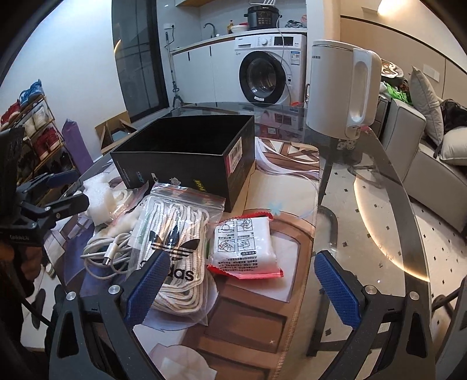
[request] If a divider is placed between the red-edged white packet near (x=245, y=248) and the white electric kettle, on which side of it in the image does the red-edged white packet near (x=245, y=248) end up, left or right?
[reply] left
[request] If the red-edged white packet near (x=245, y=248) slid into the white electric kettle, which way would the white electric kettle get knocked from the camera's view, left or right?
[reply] right
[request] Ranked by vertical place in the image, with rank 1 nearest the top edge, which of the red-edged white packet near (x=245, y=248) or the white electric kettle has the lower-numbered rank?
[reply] the white electric kettle
